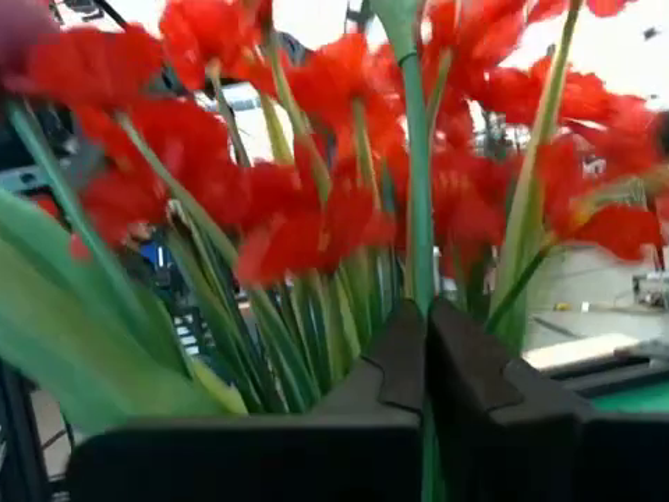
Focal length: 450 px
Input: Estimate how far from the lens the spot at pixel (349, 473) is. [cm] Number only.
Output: 3.4
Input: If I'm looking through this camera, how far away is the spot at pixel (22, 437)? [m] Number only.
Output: 0.490
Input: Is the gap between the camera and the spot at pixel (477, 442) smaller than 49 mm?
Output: no
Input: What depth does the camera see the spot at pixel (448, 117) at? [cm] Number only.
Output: 11.9
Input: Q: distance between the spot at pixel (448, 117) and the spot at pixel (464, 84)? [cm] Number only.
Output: 1.0
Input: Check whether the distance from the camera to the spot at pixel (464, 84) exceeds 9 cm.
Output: yes
